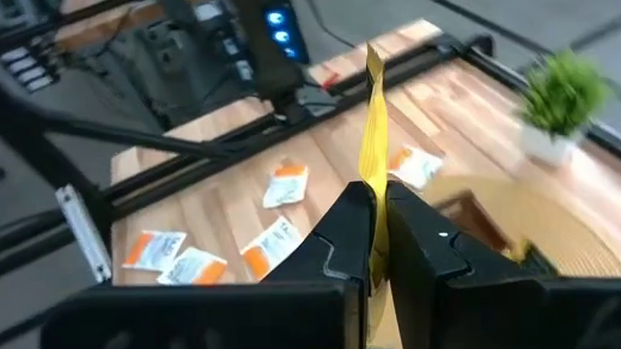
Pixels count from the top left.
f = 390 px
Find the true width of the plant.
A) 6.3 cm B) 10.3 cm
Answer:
B
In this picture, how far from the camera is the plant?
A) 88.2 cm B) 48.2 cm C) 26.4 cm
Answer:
B
